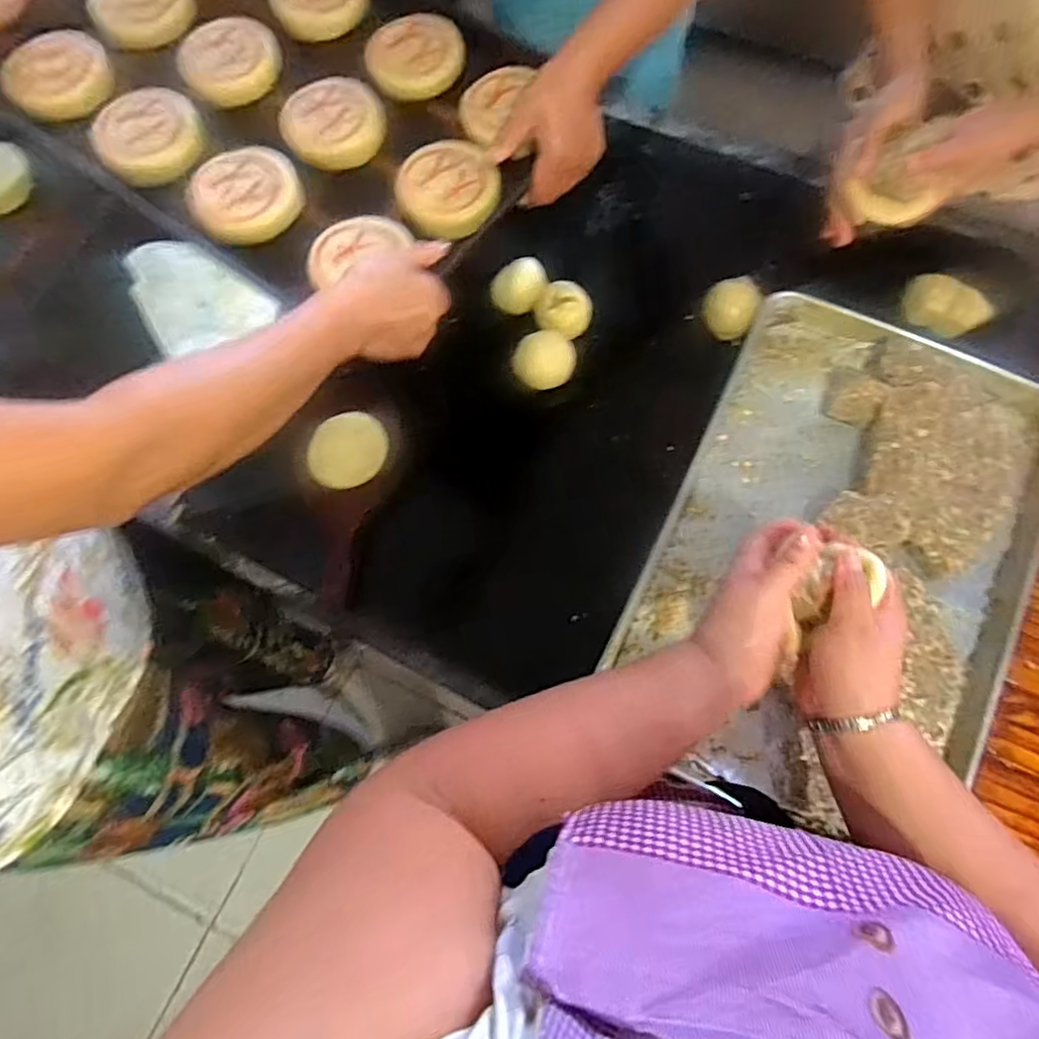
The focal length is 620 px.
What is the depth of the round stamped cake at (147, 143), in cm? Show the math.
Edge pixels: (88, 137), (206, 137)
Actual size: about 12.3 cm
Size in the image = 206 - 88 = 118 px
Depth = focal length * actual size / size in the image = 620 * 12.3 / 118 = 64.6 cm
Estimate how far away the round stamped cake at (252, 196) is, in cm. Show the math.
Edge pixels: (184, 195), (305, 195)
Actual size: about 12.1 cm
Size in the image = 305 - 184 = 121 px
Depth = focal length * actual size / size in the image = 620 * 12.1 / 121 = 62.0 cm
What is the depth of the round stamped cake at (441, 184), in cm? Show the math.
Edge pixels: (393, 190), (501, 190)
Actual size: about 11.0 cm
Size in the image = 501 - 393 = 108 px
Depth = focal length * actual size / size in the image = 620 * 11.0 / 108 = 63.1 cm
